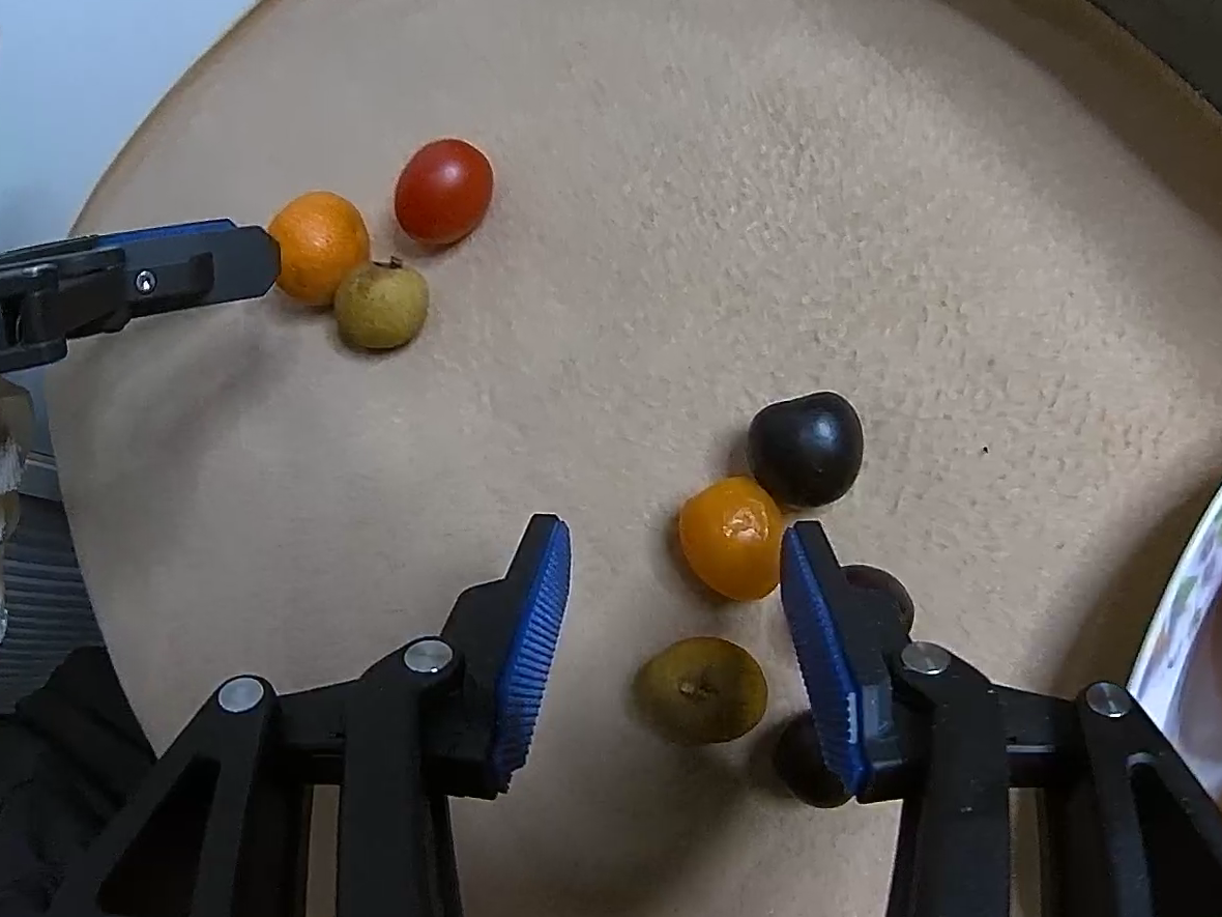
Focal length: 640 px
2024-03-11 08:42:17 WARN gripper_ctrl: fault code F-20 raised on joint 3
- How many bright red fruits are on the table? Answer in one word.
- One
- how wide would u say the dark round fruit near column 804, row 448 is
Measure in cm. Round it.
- 3 centimeters.
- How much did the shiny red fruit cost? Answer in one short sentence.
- The photo can't tell us what it cost.
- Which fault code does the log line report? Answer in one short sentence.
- The log line reports fault code F-20.
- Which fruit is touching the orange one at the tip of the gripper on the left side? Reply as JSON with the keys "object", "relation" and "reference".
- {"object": "olive-brown fruit with a small stem", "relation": "next to", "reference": "orange fruit at the left gripper's tip"}
